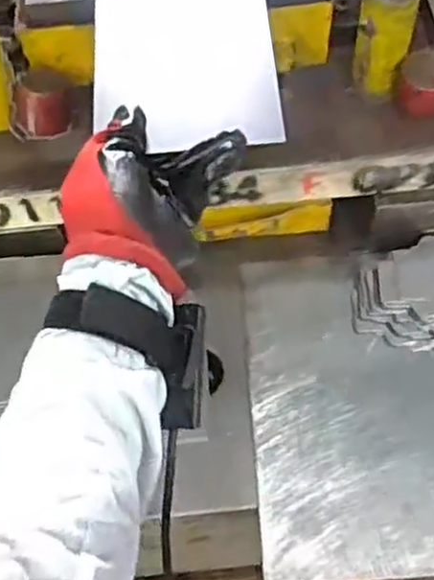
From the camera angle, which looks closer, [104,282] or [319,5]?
[104,282]

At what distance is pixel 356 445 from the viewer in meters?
0.581

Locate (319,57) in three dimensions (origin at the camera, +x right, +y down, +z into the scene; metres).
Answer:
(0.082, -0.186, 0.574)

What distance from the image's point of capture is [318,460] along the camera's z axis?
0.576m

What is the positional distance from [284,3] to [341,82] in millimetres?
88

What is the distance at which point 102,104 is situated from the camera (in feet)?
1.573

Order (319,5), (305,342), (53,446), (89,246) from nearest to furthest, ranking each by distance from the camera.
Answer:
(53,446) < (89,246) < (319,5) < (305,342)

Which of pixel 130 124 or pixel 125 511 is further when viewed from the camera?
pixel 130 124

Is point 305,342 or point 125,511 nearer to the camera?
point 125,511

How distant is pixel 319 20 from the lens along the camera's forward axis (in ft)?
1.802

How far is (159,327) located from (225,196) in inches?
7.92

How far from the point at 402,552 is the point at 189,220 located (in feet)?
0.964

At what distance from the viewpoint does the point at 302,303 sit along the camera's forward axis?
64.1 cm

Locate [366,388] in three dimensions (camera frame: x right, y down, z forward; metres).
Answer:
(0.121, 0.079, 0.602)

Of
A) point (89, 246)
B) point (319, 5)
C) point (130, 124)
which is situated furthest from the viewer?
point (319, 5)

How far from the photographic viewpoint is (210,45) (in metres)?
0.492

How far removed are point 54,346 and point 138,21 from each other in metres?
0.258

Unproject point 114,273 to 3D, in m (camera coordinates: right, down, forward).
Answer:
(-0.051, -0.009, 0.372)

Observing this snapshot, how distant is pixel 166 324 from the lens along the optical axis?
0.400 metres

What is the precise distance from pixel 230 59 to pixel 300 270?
227mm

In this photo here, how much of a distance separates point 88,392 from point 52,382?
2.0 cm

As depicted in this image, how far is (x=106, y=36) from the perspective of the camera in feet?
1.646

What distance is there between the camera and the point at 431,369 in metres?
0.613
